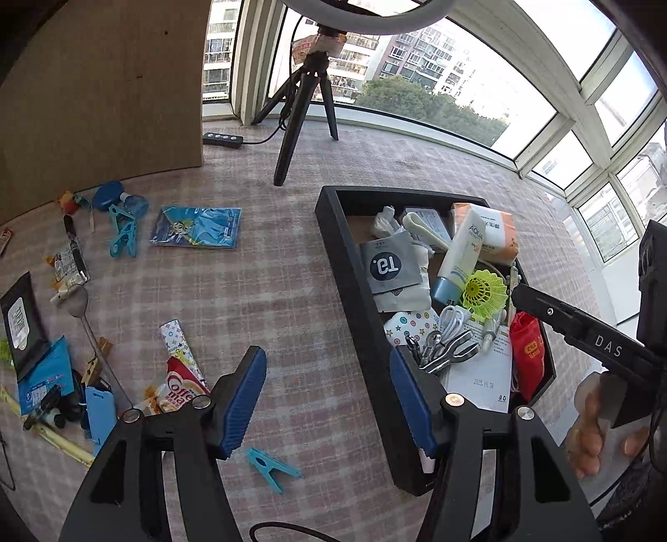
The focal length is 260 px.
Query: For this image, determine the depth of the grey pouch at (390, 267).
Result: 11.4 inches.
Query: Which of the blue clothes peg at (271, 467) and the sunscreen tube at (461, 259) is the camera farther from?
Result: The sunscreen tube.
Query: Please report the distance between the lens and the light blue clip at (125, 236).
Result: 9.0 inches.
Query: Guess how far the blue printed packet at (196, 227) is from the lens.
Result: 10.4 inches.
